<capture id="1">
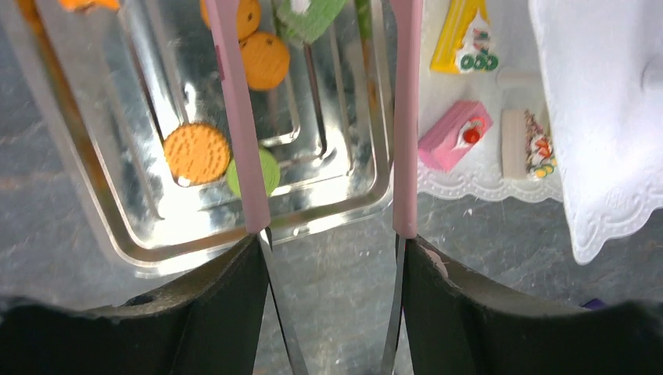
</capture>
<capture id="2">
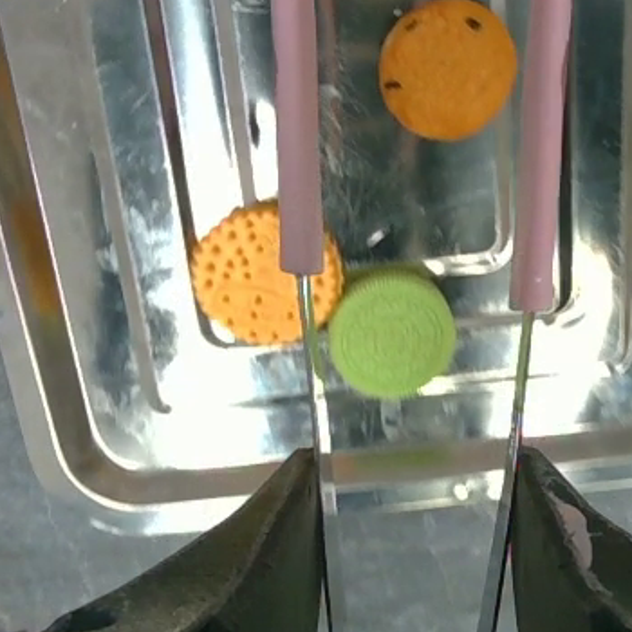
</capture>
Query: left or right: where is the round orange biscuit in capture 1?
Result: left
